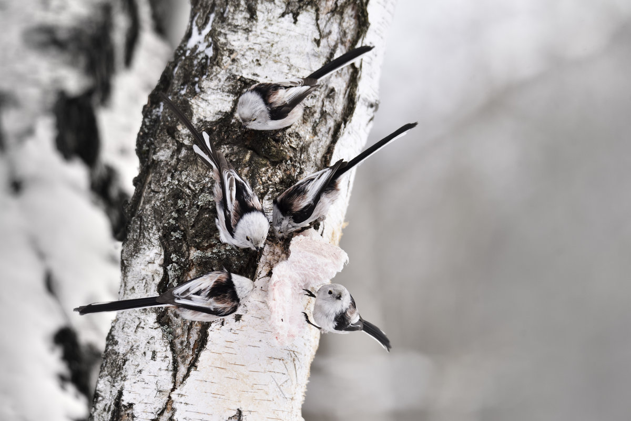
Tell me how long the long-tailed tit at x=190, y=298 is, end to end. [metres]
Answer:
0.133 meters
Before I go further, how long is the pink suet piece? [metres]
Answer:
0.088 meters
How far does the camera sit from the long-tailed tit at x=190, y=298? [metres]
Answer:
0.388 meters
